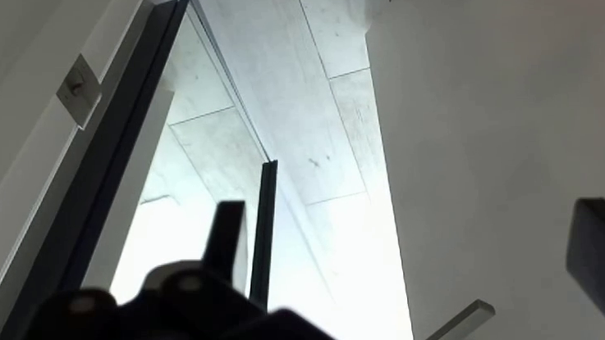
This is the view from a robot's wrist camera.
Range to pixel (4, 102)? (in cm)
That's 36cm.
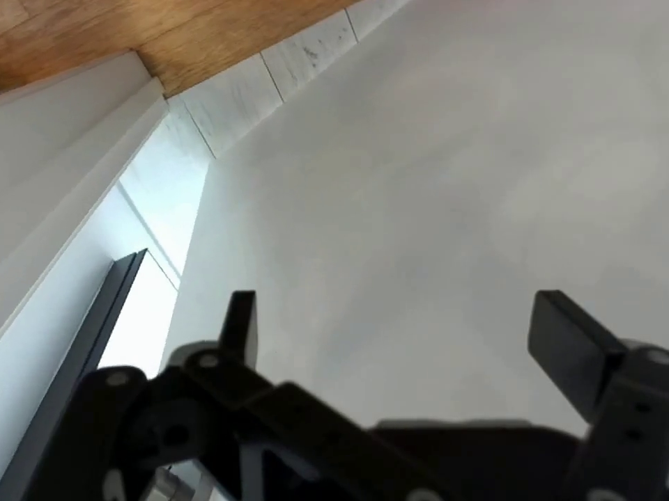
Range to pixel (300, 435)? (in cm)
That's 8cm.
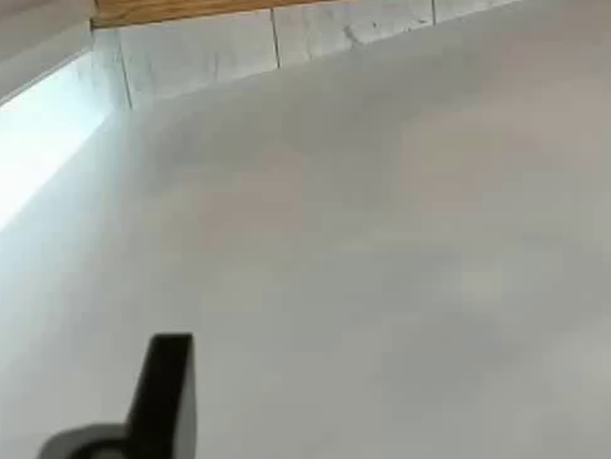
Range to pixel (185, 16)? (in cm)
That's 116cm.
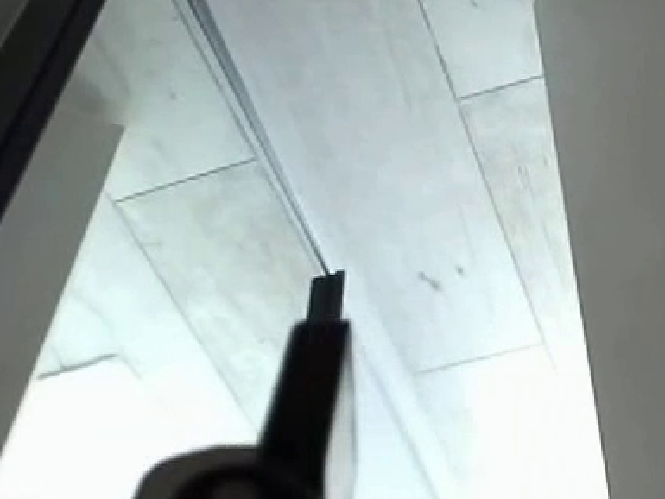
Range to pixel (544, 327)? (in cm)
That's 170cm.
